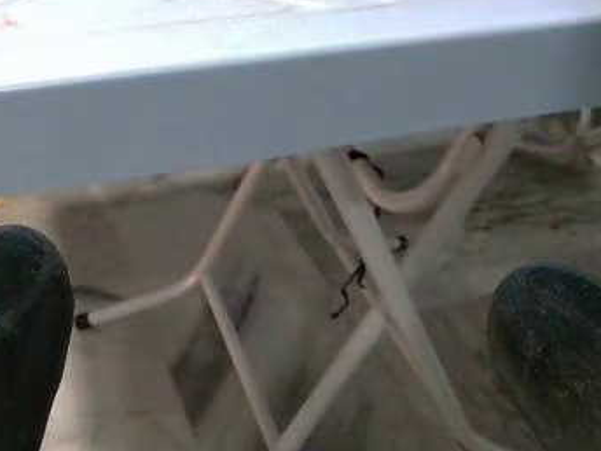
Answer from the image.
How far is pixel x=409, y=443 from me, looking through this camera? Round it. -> Pixel x=409, y=443 sits about 40 in away.
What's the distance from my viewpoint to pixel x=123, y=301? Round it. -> 45 in.
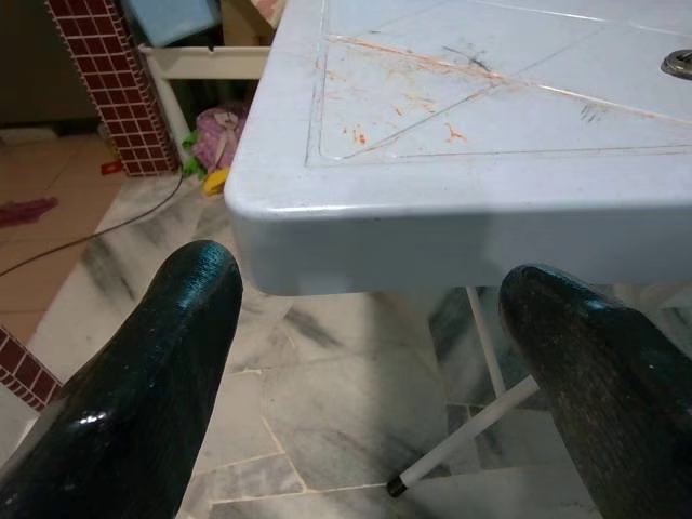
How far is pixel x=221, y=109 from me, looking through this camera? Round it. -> Pixel x=221, y=109 sits about 57 in away.
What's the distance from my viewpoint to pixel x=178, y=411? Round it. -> 3 in.
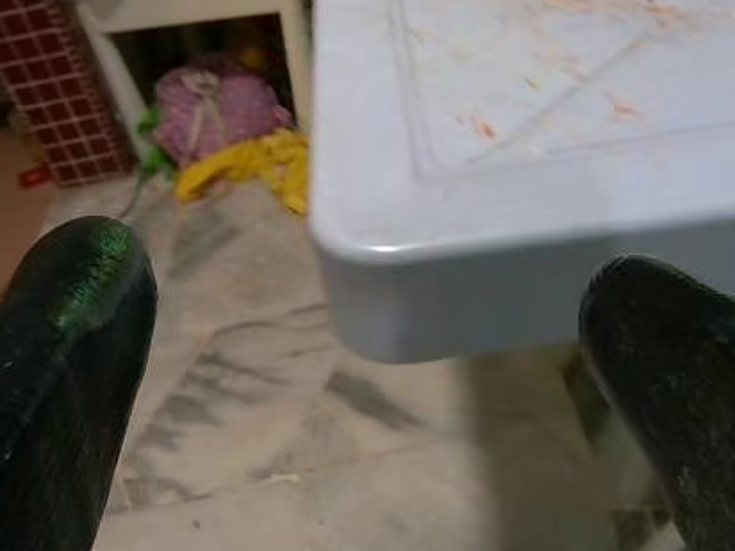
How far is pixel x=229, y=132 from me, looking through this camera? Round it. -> Pixel x=229, y=132 sits about 59 in away.
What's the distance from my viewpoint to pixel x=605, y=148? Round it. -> 8 in.
